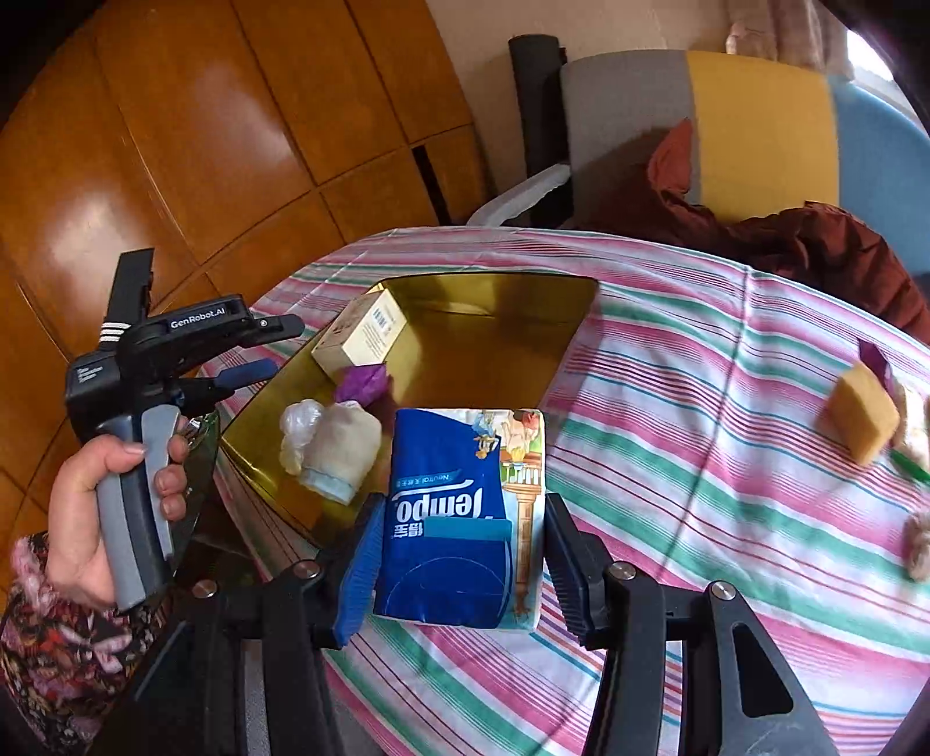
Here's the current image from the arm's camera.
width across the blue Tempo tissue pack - 0.049 m.
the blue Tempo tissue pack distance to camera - 0.107 m.
